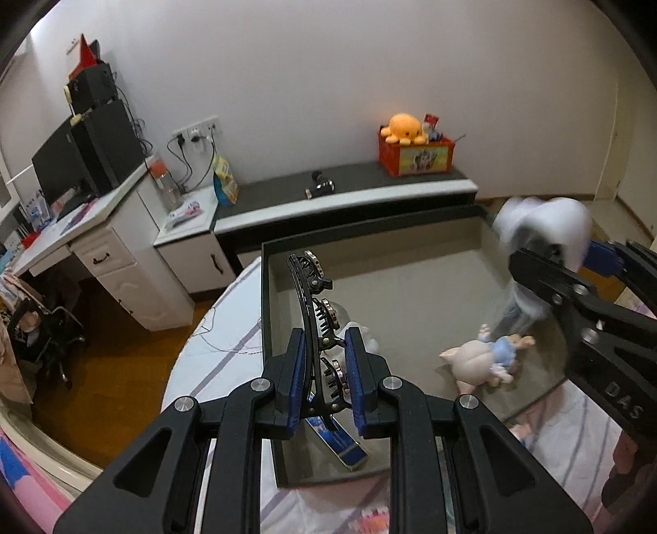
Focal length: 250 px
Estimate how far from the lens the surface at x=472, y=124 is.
Maybe 105.0 cm.

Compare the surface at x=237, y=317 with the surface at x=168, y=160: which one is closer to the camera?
Should be the surface at x=237, y=317.

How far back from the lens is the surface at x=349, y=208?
Around 94.9 cm.

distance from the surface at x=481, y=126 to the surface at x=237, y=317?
They're about 153.9 cm apart.

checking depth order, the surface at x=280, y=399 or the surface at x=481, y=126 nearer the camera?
Pretty sure it's the surface at x=280, y=399.

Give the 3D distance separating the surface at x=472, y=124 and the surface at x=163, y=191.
Straight line: 165.0 cm.

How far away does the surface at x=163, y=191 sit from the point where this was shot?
It's roughly 98.8 cm from the lens.

